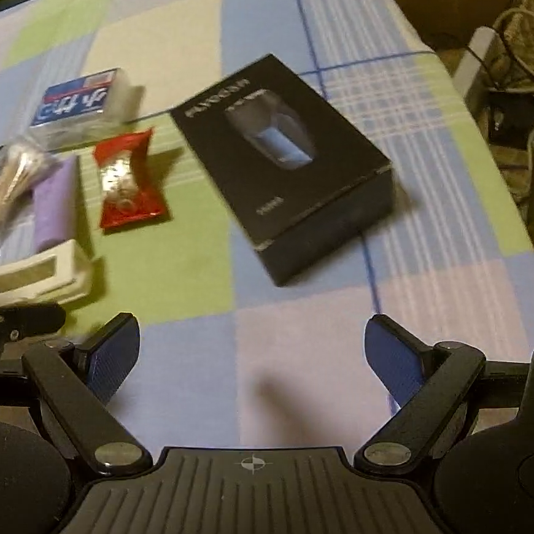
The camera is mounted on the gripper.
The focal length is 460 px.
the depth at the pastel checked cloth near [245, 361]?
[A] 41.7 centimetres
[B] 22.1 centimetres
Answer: B
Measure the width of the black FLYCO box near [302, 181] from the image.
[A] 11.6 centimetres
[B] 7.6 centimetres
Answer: B
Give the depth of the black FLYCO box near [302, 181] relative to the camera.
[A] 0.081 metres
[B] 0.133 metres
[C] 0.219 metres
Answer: C
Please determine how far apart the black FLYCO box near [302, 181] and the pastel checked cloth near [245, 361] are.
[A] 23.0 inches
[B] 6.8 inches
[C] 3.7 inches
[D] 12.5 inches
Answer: C
